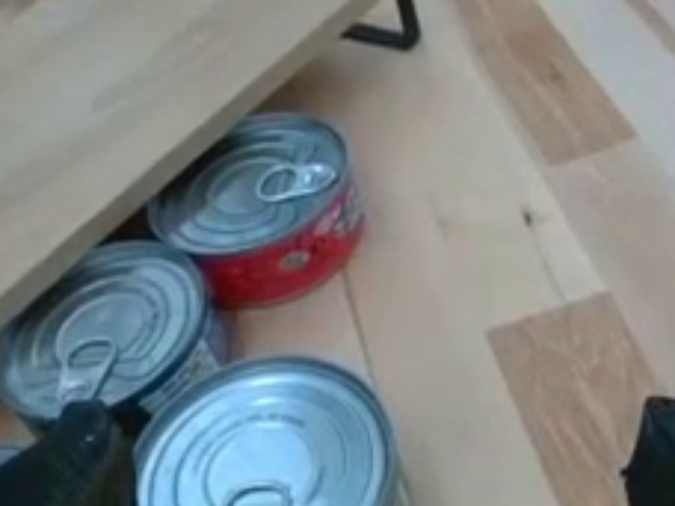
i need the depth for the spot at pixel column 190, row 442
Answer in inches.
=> 12.0 inches
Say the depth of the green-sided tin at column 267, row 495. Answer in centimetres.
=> 28.5 centimetres
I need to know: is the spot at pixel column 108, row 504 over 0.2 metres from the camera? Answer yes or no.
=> No
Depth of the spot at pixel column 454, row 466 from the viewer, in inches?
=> 12.3 inches
